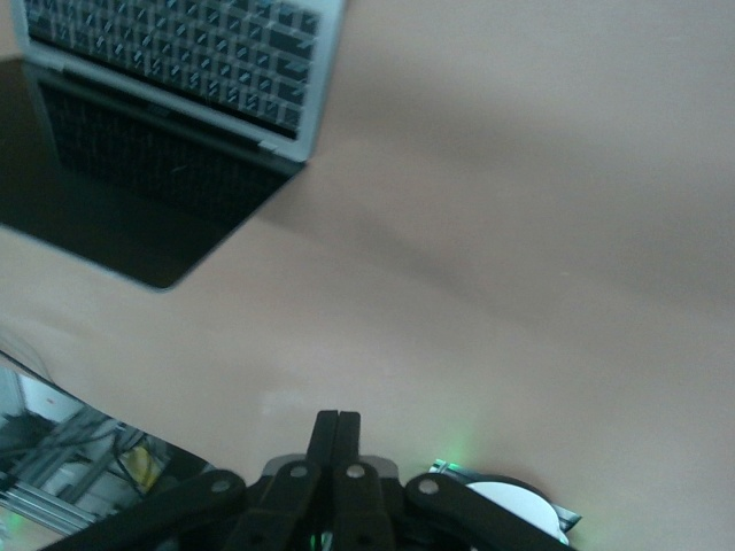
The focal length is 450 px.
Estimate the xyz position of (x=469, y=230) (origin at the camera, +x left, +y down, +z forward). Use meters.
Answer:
(-0.090, -0.043, 0.403)

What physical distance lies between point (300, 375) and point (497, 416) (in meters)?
0.244

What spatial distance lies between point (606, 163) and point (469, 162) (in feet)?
0.348

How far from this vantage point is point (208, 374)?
0.608 m

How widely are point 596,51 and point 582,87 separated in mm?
25

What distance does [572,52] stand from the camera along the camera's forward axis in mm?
314

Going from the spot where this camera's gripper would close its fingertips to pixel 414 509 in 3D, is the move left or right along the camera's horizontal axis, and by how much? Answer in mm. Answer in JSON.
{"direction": "right", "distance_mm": 21}

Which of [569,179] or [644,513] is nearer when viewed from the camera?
[569,179]

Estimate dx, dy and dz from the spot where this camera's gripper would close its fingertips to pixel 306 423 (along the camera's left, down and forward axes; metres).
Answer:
(0.077, 0.140, 0.445)

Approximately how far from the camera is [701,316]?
39.0 centimetres

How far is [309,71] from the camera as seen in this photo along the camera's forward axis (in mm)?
358

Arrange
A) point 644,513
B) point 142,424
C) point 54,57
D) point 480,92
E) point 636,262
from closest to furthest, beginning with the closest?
point 480,92, point 636,262, point 54,57, point 644,513, point 142,424

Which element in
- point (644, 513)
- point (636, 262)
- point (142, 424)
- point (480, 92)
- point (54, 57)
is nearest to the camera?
point (480, 92)

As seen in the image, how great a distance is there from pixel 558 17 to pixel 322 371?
1.401 ft

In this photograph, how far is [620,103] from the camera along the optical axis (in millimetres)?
322

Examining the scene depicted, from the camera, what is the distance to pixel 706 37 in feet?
0.955

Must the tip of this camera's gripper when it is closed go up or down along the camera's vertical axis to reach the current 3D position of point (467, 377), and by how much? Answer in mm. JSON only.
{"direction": "down", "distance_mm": 51}

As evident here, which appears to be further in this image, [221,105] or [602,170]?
[221,105]

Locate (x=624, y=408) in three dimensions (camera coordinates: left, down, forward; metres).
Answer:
(-0.267, 0.138, 0.463)

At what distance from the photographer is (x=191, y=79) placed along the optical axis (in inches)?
15.24

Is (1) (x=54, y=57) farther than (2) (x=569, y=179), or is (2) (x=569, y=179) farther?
(1) (x=54, y=57)

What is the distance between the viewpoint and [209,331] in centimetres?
56.1

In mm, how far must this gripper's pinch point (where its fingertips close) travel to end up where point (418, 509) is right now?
64

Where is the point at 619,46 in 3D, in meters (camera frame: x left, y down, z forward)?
(-0.173, -0.160, 0.305)

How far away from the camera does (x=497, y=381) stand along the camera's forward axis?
487 mm

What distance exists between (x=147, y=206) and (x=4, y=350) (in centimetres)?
62.7

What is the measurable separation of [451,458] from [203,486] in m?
0.518
